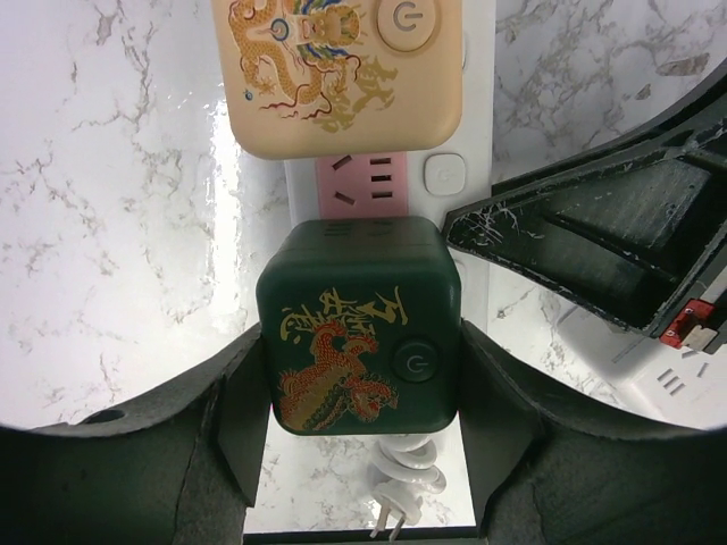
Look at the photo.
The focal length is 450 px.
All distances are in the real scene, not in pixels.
(1) I'm wondering how far the spot at (160, 460) is from the spot at (52, 420). Roughly is fine.
Solution: 223 millimetres
(2) Is the spot at (489, 204) located more distant from the camera compared to the spot at (220, 323)?
Solution: No
(3) Where along the depth axis is the spot at (52, 420), counting from the camera? Roughly is fine.
Solution: 231 millimetres
(4) What depth does the camera see the spot at (160, 460) at? Roughly is fine.
Solution: 62 millimetres
